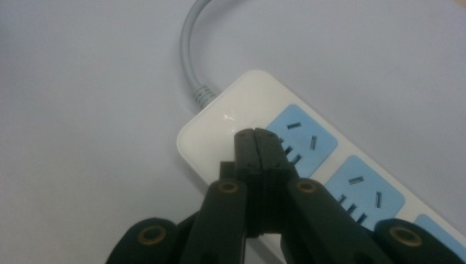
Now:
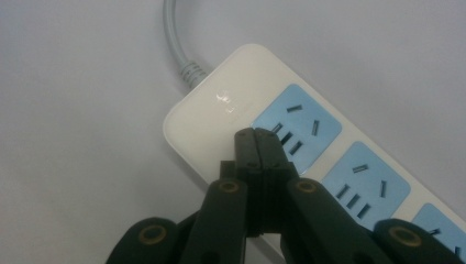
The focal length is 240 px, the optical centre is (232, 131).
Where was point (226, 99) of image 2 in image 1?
[233, 117]
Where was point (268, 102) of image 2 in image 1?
[270, 120]
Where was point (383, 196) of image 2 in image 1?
[378, 206]
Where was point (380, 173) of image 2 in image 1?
[376, 185]
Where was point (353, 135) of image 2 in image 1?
[348, 150]
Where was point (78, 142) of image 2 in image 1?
[100, 156]
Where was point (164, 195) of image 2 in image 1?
[175, 205]
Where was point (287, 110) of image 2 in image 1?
[287, 127]
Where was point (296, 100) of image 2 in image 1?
[295, 118]
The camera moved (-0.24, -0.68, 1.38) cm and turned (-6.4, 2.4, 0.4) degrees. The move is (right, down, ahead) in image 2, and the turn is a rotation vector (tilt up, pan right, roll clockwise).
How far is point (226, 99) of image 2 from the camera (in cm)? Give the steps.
In image 1: (233, 117)
Lens distortion: small
With the camera's turn undone = (233, 117) rotated by (6.4, -2.4, -0.4) degrees = (223, 90)
Parallax in y = 90 - 99 = -9 px, too small to triangulate
Depth by eye ≈ 11.9 cm
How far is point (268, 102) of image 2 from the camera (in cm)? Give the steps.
In image 1: (270, 120)
Lens distortion: small
With the camera's turn undone = (270, 120) rotated by (6.4, -2.4, -0.4) degrees = (260, 93)
Parallax in y = 93 - 102 = -9 px, too small to triangulate
Depth by eye ≈ 12.0 cm
